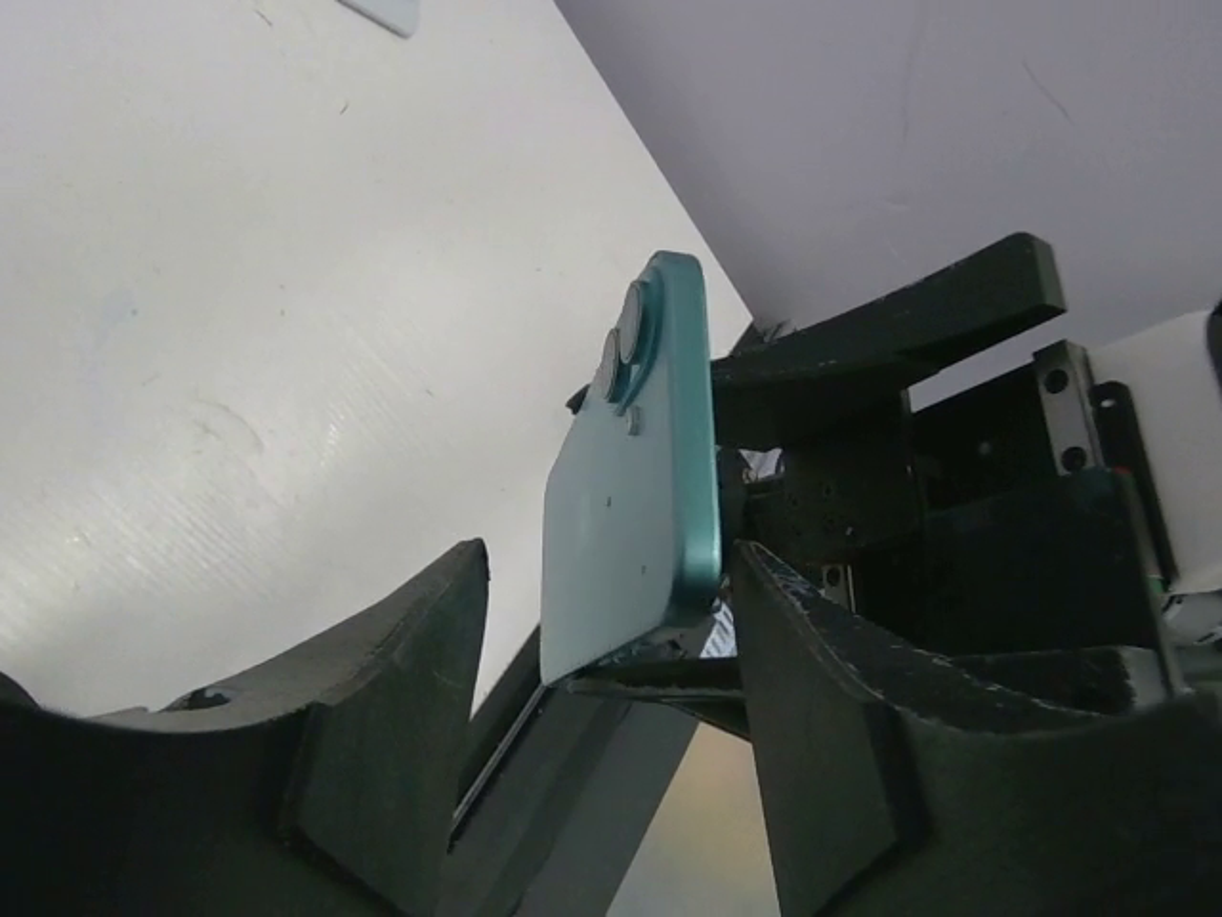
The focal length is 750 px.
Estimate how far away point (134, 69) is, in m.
0.415
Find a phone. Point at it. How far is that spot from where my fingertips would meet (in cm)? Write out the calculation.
Where the fingertips would meet: at (607, 557), depth ≈ 14.9 cm
Phone: at (631, 505), depth ≈ 14.8 cm
Forward = object depth − fingertip depth = 14.8 − 14.9 = -0.1 cm
Right of the fingertips ≈ 0.5 cm
Down from the fingertips ≈ -1.0 cm
Straight-line distance = √(forward² + right² + down²) = √((-0.1)² + 0.5² + (-1.0)²) = 1.1 cm
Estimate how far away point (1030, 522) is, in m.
0.175
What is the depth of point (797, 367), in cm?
19.8
